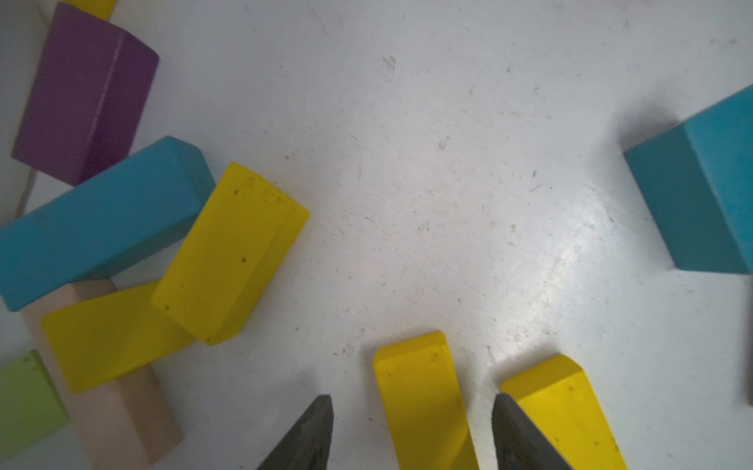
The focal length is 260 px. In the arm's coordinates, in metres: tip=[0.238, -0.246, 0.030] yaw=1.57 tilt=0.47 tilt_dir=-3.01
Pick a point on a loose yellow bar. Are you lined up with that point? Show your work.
Loose yellow bar: at (411, 366)
Going straight down, the gripper lands at: (398, 397)
Offset right in the image ≈ 0.005 m
Offset up in the image ≈ 0.010 m
Image right, in the arm's axes = (cos(yaw), sin(yaw)) = (cos(1.57), sin(1.57)) = (0.001, 1.000)
Image up, in the arm's axes = (-sin(yaw), cos(yaw)) = (-1.000, 0.001)
Move = offset right × image right + offset up × image up = 0.005 × (0.001, 1.000) + 0.010 × (-1.000, 0.001) = (-0.010, 0.005) m
Target = tip + move = (0.238, -0.246) + (-0.010, 0.005) = (0.228, -0.241) m
Length of the move = √((-0.010)² + 0.005²) = 0.011 m
Lined up (within 0.02 m)? 0.011 < 0.02, so yes
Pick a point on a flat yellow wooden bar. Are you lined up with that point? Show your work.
Flat yellow wooden bar: at (426, 415)
Going straight down, the gripper lands at: (398, 397)
Offset right in the image ≈ 0.010 m
Offset up in the image ≈ -0.006 m
Image right, in the arm's axes = (cos(yaw), sin(yaw)) = (cos(1.57), sin(1.57)) = (0.001, 1.000)
Image up, in the arm's axes = (-sin(yaw), cos(yaw)) = (-1.000, 0.001)
Move = offset right × image right + offset up × image up = 0.010 × (0.001, 1.000) + (-0.006) × (-1.000, 0.001) = (0.006, 0.010) m
Target = tip + move = (0.238, -0.246) + (0.006, 0.010) = (0.244, -0.236) m
Length of the move = √(0.006² + 0.010²) = 0.012 m
Lined up (within 0.02 m)? 0.012 < 0.02, so yes
